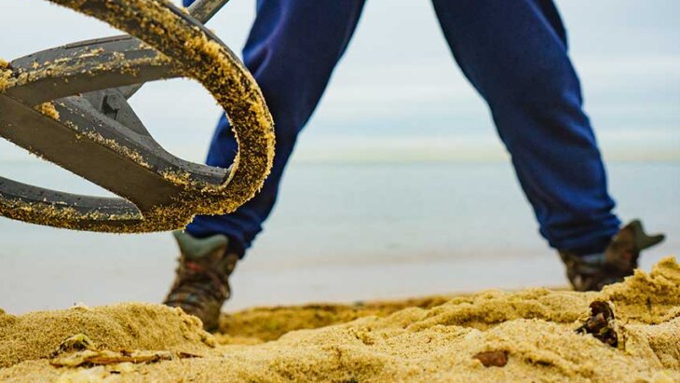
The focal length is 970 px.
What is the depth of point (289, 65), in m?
2.066
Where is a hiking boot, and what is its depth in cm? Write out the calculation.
Location: (609, 259)
Edge pixels: (570, 281), (661, 234)
Size in pixels = √((661 − 570)² + (281 − 234)²) = 102 px
Actual size ≈ 21.9 cm
Depth = focal length × actual size ÷ size in pixels = 970 × 21.9 ÷ 102 = 208.3 cm
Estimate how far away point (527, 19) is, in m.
2.084
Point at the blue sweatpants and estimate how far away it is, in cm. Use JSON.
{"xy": [469, 16], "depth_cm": 210.7}
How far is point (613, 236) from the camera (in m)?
2.111
